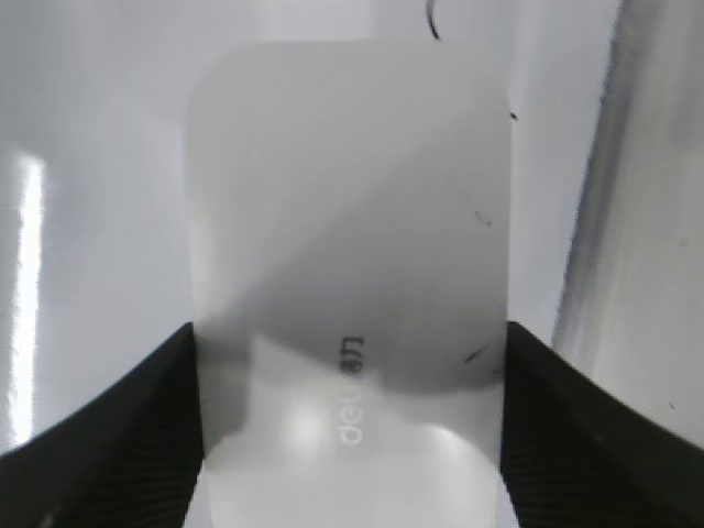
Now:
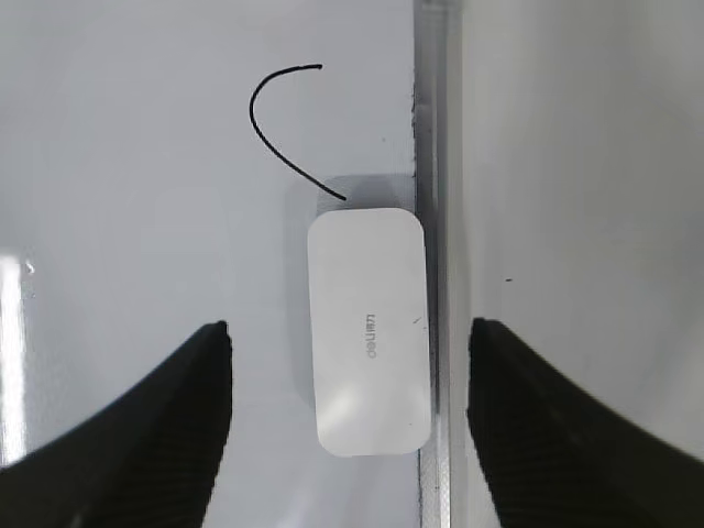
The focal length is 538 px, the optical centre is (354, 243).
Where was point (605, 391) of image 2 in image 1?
out of view
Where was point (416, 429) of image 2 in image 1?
hidden
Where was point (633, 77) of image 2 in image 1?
out of view
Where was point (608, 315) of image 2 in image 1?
out of view
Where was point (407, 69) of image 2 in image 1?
out of view
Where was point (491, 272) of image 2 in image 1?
[659, 224]
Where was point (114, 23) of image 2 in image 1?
out of view
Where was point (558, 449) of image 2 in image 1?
on the gripper
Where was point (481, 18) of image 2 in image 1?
out of view
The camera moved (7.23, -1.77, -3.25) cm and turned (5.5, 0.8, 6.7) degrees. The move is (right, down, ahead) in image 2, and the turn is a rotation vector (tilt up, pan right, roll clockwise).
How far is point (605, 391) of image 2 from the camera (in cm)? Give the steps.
Same point in image 1: out of view, so can't triangulate
Depth ~ 32.4 cm
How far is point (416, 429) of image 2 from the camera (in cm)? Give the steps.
Same point in image 1: hidden, so can't triangulate
Depth ~ 28.7 cm
